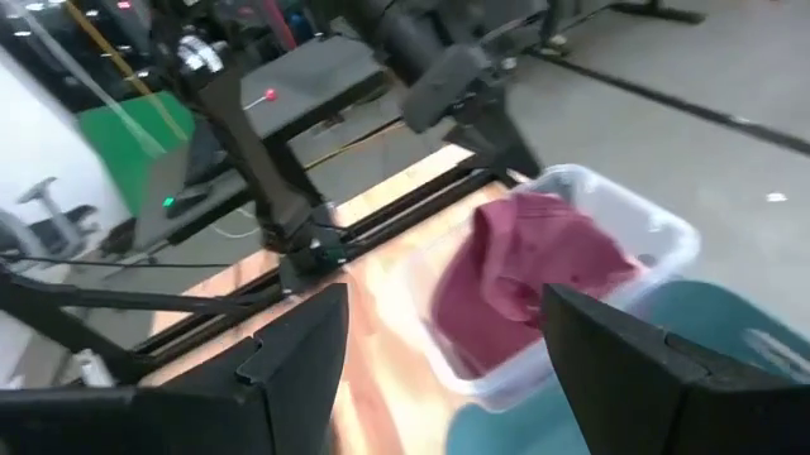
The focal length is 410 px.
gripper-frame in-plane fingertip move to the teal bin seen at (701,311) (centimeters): right: 25, down: 14
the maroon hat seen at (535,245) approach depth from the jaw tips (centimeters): 33
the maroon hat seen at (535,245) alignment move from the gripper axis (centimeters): right: 13, down: 13
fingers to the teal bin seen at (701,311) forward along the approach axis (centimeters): 21
